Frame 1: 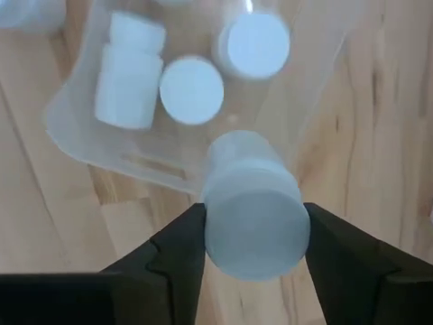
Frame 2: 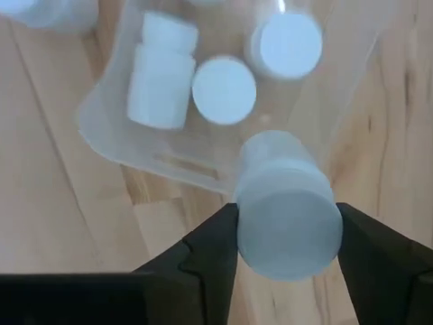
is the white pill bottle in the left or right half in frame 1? left
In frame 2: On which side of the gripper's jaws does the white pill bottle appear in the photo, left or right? left
